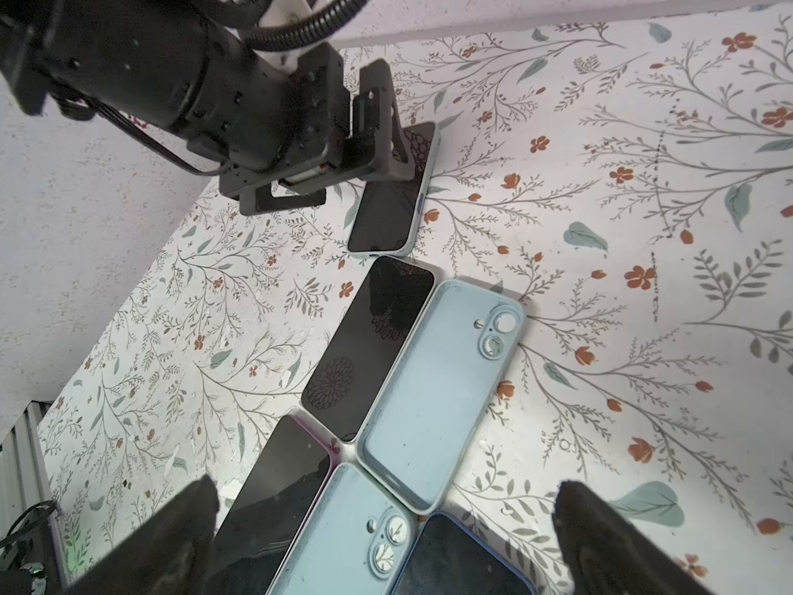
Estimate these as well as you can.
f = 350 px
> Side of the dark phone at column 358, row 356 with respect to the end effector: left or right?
left
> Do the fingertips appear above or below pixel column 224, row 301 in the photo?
below
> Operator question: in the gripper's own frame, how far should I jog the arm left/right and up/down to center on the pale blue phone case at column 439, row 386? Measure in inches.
right 1.6 inches / down 3.4 inches
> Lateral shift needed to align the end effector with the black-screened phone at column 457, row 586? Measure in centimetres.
right 4.0 centimetres
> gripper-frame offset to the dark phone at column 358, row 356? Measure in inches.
left 0.9 inches / down 3.5 inches / forward 7.4 inches
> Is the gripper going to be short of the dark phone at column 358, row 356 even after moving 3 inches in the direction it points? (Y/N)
Y
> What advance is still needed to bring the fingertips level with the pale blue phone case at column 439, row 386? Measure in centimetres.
around 14.6 centimetres
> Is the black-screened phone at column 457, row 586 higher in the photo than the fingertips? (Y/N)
N
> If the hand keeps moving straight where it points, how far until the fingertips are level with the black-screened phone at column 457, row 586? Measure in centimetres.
around 4.8 centimetres
